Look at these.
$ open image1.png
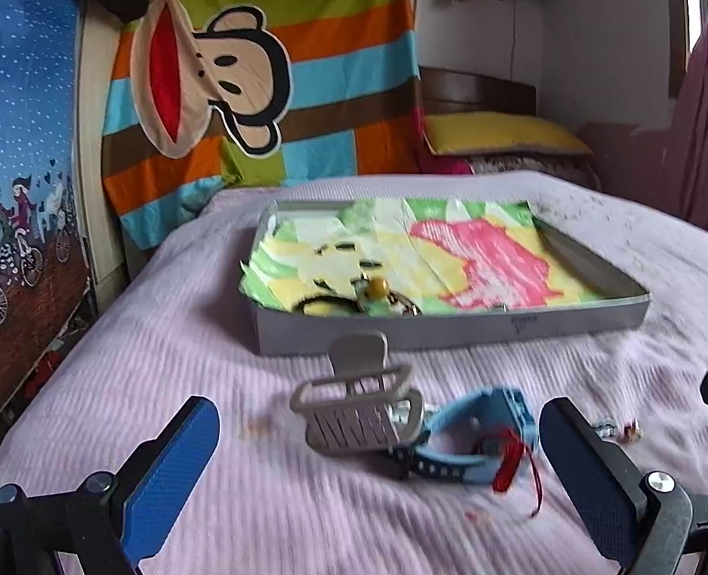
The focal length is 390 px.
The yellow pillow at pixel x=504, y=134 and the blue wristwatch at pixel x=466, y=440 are one hundred thirty-two centimetres apart.
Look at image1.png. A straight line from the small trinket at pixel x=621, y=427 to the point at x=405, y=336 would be sixteen centimetres long.
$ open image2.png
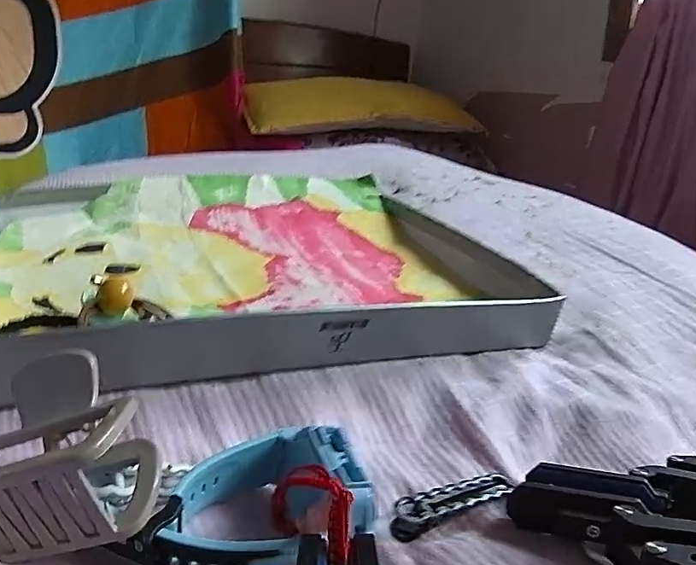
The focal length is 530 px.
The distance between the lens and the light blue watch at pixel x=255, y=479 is seventeen centimetres.
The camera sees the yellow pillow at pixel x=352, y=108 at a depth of one hundred thirty-four centimetres.
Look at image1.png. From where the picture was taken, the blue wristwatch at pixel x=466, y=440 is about twenty centimetres away.
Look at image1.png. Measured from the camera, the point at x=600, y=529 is six centimetres away.
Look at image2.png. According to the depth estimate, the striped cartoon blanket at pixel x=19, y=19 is one hundred sixteen centimetres from the camera.
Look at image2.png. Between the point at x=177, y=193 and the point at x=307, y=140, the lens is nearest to the point at x=177, y=193.
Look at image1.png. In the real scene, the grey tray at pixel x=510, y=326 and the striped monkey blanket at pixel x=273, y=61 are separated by one hundred fifty-four centimetres, point to point.
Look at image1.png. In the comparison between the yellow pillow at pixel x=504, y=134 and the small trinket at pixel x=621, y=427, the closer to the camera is the small trinket.
